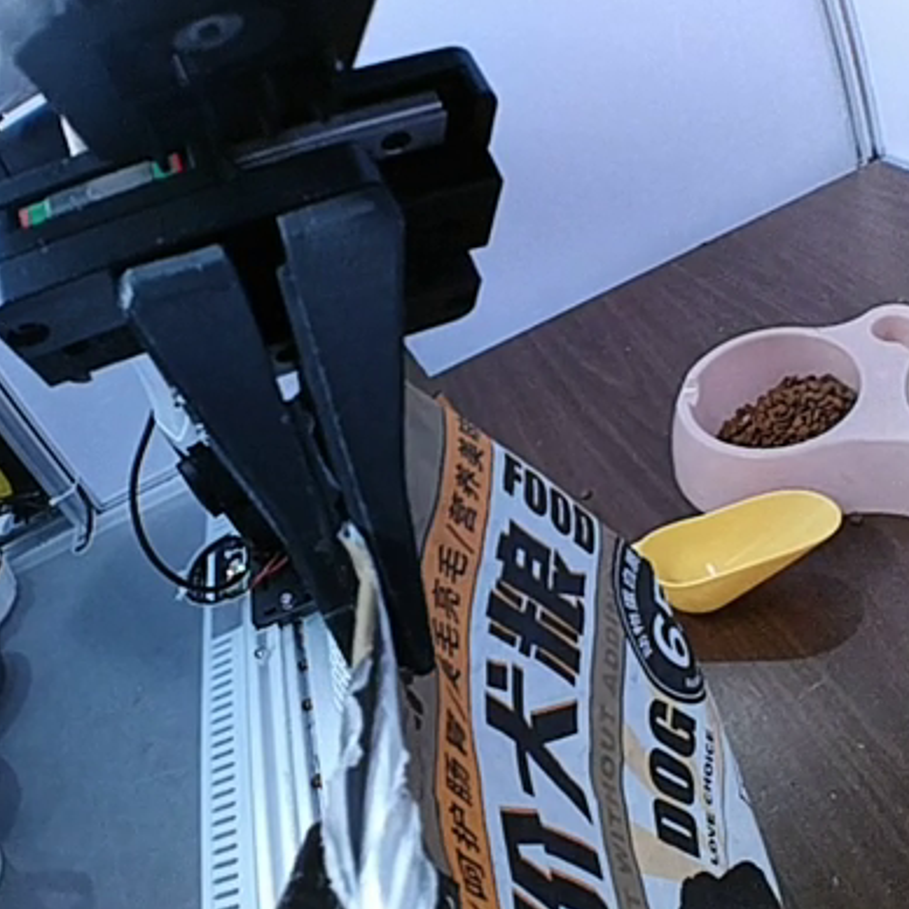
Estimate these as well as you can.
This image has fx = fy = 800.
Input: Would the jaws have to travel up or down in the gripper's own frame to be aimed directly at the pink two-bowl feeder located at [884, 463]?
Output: down
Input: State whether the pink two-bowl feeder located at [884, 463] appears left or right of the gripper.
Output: right
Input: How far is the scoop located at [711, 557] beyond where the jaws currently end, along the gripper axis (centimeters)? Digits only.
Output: 28.9
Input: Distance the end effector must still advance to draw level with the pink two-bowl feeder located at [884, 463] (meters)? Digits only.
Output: 0.295
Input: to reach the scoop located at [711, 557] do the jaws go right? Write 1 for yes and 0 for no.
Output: 1
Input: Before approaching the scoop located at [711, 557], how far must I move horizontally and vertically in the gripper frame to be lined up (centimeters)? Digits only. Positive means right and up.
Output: [20.1, -14.6]
